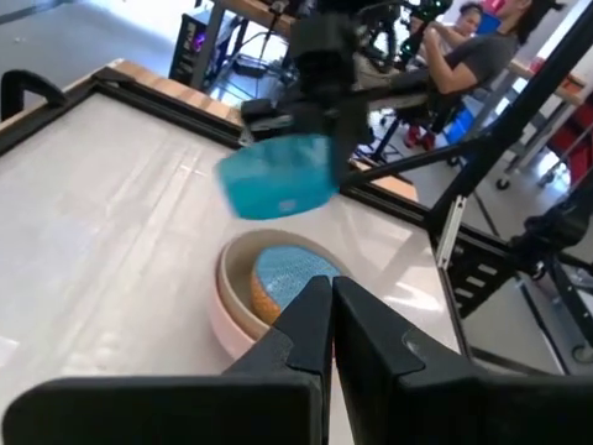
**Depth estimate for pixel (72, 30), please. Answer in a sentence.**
Seen from the camera, pixel (72, 30) lies at a depth of 291.4 centimetres.

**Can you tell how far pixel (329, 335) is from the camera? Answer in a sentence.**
Along the camera's viewing axis, pixel (329, 335) is 7.3 centimetres out.

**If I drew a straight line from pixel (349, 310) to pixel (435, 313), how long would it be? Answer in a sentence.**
The distance from pixel (349, 310) to pixel (435, 313) is 65.1 centimetres.

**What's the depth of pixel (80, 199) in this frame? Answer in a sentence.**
Pixel (80, 199) is at a depth of 54.1 centimetres.

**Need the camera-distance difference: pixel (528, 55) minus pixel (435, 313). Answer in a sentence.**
Along the depth axis, pixel (528, 55) lies beyond pixel (435, 313) by 260.9 centimetres.

